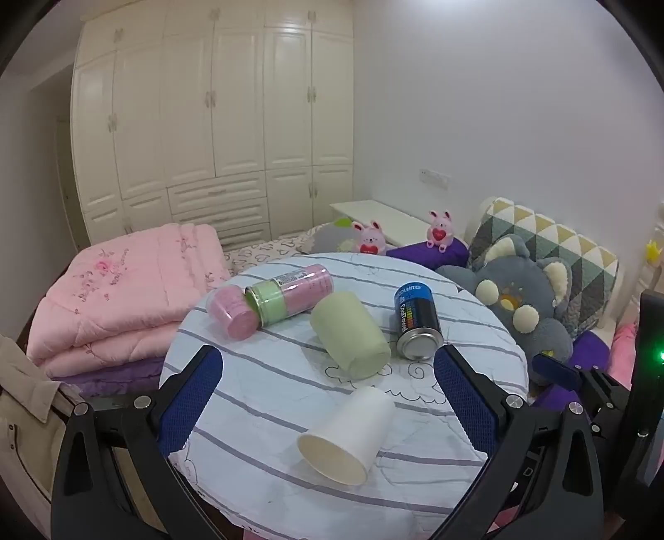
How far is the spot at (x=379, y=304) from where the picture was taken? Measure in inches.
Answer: 17.2 inches from the camera.
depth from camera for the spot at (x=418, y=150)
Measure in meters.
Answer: That's 1.431 meters.
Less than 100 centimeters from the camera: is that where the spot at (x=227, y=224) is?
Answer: No
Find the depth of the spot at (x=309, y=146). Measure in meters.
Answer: 1.909 meters, roughly.
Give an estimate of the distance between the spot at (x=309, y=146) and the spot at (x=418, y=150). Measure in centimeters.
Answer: About 90.5 centimeters.
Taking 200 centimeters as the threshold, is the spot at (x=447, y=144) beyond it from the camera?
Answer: No
